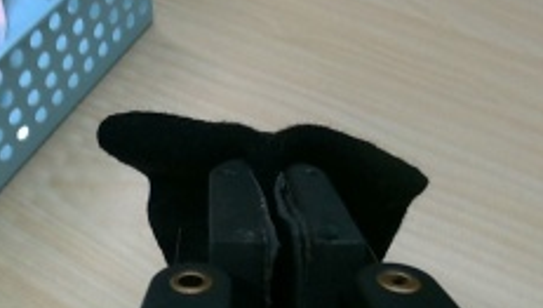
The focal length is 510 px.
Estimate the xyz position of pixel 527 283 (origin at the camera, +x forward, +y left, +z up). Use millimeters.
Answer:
(276, -131, -67)

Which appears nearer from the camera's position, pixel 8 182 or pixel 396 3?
pixel 8 182

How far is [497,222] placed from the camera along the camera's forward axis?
0.294 m

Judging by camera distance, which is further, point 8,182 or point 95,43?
point 95,43

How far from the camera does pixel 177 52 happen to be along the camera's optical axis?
1.133 feet

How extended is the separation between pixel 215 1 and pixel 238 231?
12.80 inches

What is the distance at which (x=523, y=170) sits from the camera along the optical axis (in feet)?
1.035

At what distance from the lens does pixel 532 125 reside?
33.5cm

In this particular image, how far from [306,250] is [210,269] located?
1.5 cm

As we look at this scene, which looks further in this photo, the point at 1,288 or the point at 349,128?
the point at 349,128

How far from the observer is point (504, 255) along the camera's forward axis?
28.3 centimetres

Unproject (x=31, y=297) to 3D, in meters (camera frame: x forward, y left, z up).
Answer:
(0.246, 0.122, -0.073)

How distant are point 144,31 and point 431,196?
21.7cm

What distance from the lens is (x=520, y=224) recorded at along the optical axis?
0.967 ft

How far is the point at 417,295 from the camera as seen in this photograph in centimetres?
7.0

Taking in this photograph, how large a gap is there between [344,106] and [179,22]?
13.2cm

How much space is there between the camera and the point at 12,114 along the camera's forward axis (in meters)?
0.262

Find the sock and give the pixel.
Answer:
[184,163]
